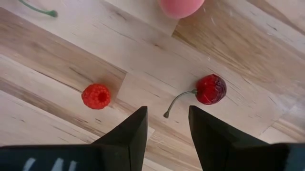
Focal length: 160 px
[request] Test: the raspberry near (96, 96) width greater than 2 inches? (Y/N)
[reply] N.
[request] Range to the dark red cherry near (210, 89)? Give it in inches.
[reply] 4.6 inches.
[request] how far the raspberry near (96, 96) from the dark red cherry near (210, 89)
Give it in inches.
[reply] 3.6 inches.
